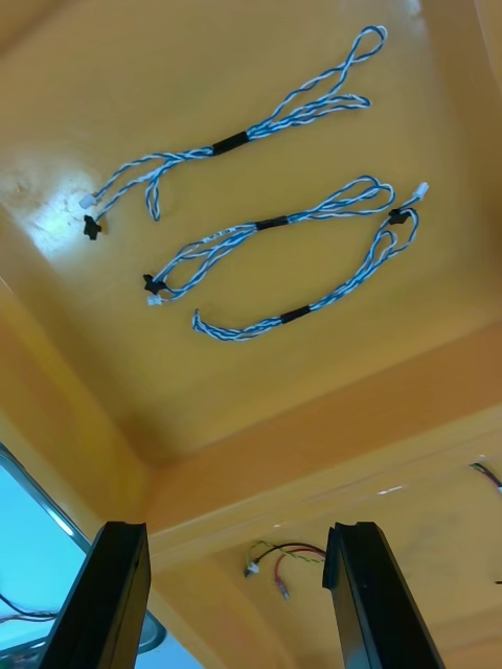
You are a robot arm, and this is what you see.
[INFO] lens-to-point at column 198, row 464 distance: 0.293 meters
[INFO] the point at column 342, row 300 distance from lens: 0.255 meters
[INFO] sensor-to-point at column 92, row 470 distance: 0.266 meters
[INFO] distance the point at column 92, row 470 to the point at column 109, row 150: 0.196 meters
